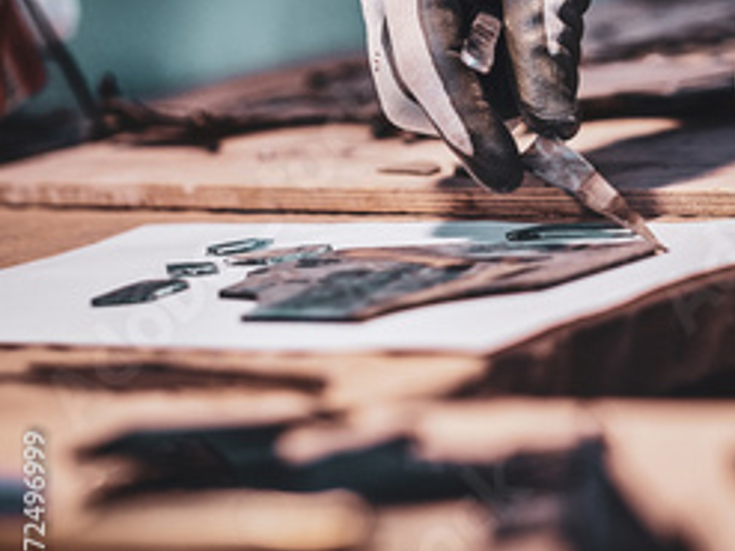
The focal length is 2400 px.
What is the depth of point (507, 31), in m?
1.02
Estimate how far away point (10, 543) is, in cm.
72.0
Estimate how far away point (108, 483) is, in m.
0.75
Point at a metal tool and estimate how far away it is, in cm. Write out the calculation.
Position in the image: (554, 150)
Edge pixels: (468, 34), (656, 251)
Size in pixels = sqrt((656 - 468)^2 + (251 - 34)^2) = 287 px
Physical size ≈ 12.2 cm
Distance = focal length * physical size / size in pixels = 2400 * 12.2 / 287 = 102.0 cm
